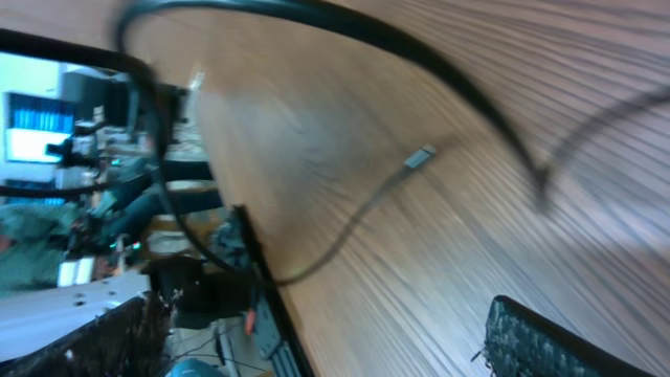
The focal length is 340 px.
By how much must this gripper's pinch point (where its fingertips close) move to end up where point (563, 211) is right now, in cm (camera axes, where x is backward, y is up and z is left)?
(-13.5, 1.8, -15.8)

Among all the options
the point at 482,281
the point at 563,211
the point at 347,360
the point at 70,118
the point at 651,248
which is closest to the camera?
the point at 651,248

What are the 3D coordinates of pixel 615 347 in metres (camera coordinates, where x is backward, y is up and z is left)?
(-0.205, -0.098, -0.173)

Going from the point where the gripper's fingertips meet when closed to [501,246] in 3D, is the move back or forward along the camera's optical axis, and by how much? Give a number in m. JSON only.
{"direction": "forward", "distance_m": 0.165}

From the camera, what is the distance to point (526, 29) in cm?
25.3

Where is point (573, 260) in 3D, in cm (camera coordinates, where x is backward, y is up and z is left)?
(-22.4, -4.9, -16.0)

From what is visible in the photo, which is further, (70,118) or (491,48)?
(70,118)

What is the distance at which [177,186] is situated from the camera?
2.194m

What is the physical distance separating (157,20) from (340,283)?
0.679 meters

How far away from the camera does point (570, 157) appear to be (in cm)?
22.8

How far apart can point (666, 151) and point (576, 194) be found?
4.9 centimetres

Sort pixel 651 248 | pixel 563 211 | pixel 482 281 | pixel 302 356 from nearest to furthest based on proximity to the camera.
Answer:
pixel 651 248 < pixel 563 211 < pixel 482 281 < pixel 302 356

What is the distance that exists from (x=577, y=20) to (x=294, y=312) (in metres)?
0.434

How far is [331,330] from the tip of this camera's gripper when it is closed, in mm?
343

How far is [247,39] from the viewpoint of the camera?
2.057 feet

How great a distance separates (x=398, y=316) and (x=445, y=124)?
189 millimetres

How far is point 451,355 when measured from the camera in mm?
287

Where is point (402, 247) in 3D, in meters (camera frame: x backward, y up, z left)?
(-0.332, -0.060, -0.069)

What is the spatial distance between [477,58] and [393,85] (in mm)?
91

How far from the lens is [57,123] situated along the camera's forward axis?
2343mm

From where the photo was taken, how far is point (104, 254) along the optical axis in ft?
5.120

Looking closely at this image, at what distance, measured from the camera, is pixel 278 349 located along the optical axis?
1.507ft

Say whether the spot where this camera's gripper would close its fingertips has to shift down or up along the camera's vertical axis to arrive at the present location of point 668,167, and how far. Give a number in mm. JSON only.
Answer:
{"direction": "up", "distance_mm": 46}

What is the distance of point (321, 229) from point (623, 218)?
0.298 meters

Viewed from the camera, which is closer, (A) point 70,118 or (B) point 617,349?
(B) point 617,349

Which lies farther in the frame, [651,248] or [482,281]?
[482,281]

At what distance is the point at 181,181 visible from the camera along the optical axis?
2235mm
